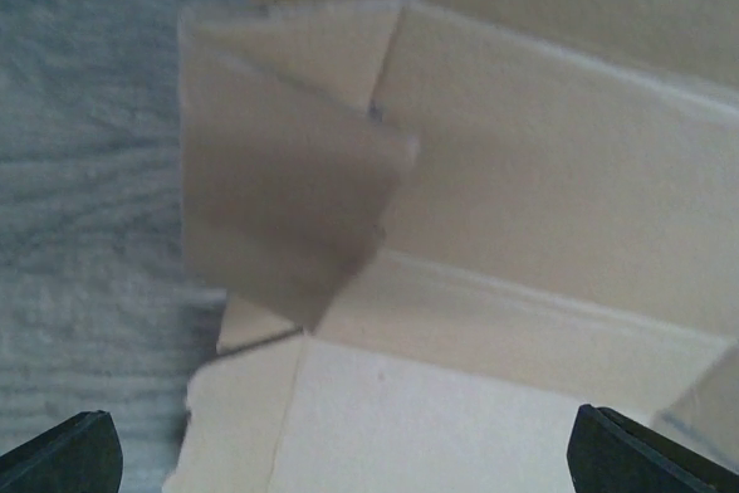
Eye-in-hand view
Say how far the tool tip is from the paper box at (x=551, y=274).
117 mm, roughly.
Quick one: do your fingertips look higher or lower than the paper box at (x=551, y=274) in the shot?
The fingertips are lower in the shot.
